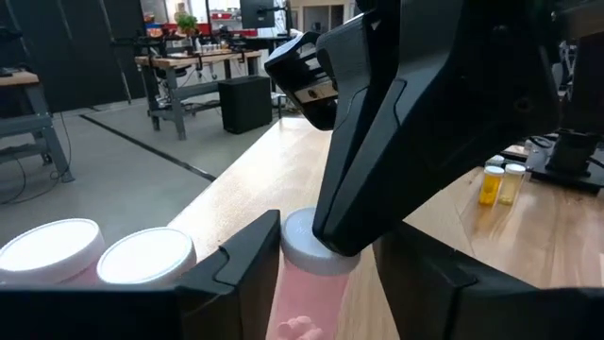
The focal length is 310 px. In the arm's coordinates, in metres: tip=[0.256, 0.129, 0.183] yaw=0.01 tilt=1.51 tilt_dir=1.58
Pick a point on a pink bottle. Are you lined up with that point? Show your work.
Pink bottle: at (307, 293)
Where the gripper would land if it went straight down: (332, 225)
Gap right in the picture ~ -0.009 m
Gap up in the picture ~ -0.024 m
Picture right, in the arm's axes = (cos(yaw), sin(yaw)) = (cos(0.01), sin(0.01)) = (1.000, 0.010)
Picture up, in the arm's axes = (-sin(yaw), cos(yaw)) = (-0.010, 1.000)
Move = gap right * picture right + gap up * picture up = -0.009 * (1.000, 0.010) + (-0.024) * (-0.010, 1.000) = (-0.009, -0.024) m
Target = tip + move = (0.256, 0.129) + (-0.009, -0.024) = (0.247, 0.105) m
Distance to move = sqrt((-0.009)**2 + (-0.024)**2) = 0.026 m
Lined up (within 0.02 m)? 0.026 >= 0.02, so no
